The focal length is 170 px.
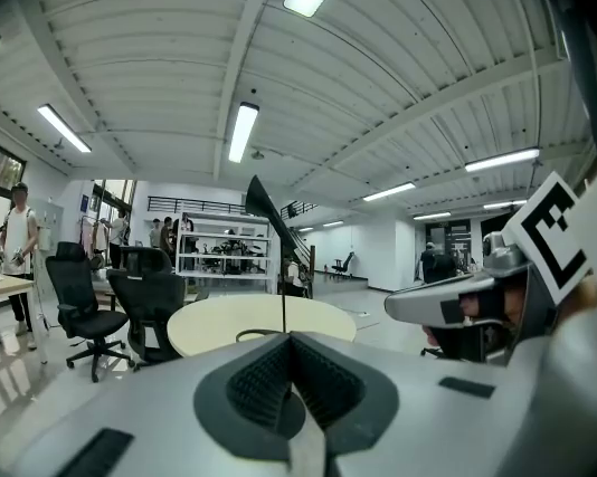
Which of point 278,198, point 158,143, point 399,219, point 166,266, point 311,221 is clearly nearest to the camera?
point 166,266

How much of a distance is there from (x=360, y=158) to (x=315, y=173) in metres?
0.95

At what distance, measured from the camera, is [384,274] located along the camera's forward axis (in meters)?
5.06

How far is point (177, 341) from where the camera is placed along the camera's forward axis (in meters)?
0.49

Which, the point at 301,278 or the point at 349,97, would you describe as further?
the point at 301,278

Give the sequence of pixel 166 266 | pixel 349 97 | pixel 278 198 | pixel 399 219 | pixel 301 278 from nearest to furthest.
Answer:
1. pixel 166 266
2. pixel 349 97
3. pixel 301 278
4. pixel 278 198
5. pixel 399 219

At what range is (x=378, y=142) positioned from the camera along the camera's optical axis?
2.20 metres

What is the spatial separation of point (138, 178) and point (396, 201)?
7.04 m

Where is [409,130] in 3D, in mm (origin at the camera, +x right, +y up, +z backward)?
(1641, 1610, -2048)

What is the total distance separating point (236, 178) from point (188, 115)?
2101 mm

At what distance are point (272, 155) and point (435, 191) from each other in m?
4.42

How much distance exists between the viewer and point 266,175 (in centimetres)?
383.2

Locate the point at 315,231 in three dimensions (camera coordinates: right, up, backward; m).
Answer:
(0.718, 0.281, -6.993)

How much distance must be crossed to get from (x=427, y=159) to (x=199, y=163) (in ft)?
14.74

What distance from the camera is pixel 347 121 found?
81.38 inches

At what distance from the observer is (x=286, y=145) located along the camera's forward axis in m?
2.69

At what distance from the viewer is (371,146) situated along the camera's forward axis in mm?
2335

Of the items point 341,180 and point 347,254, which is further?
point 347,254

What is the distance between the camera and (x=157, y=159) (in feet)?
8.64

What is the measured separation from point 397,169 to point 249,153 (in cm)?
297.7

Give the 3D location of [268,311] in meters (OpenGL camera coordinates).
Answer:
(-0.188, -0.468, -1.020)

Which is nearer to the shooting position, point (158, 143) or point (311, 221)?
point (158, 143)

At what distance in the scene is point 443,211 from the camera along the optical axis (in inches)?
184.75
